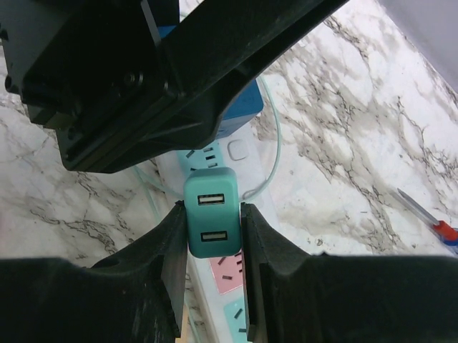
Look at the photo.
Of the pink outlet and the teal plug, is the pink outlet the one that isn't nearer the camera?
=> yes
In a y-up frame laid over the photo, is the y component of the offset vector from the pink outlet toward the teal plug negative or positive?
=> positive
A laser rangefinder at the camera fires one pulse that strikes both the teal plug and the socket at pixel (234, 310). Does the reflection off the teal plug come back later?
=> no
